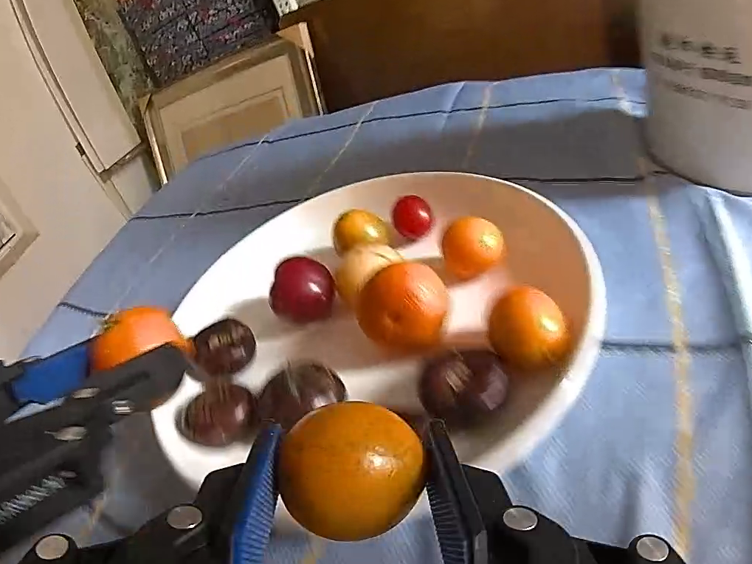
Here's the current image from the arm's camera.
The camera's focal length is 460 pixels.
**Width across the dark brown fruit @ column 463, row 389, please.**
Approximately 39 millimetres

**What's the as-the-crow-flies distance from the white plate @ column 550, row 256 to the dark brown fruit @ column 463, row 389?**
Approximately 100 millimetres

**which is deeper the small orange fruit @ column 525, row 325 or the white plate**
The white plate

